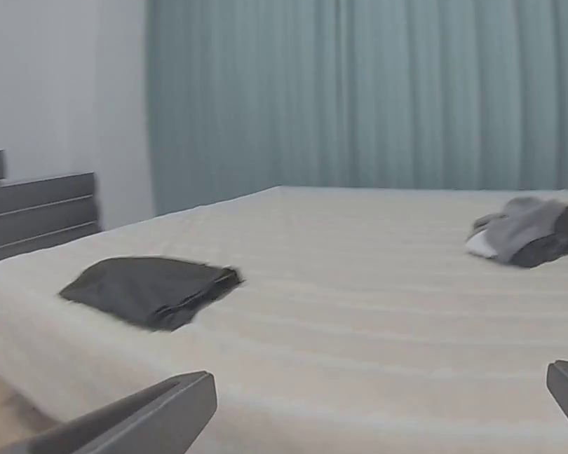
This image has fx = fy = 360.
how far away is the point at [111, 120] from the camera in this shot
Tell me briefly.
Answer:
About 255 cm from the camera.
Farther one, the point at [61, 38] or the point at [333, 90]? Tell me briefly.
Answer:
The point at [61, 38], it's more distant.
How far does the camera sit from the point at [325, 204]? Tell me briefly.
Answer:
Roughly 142 cm.
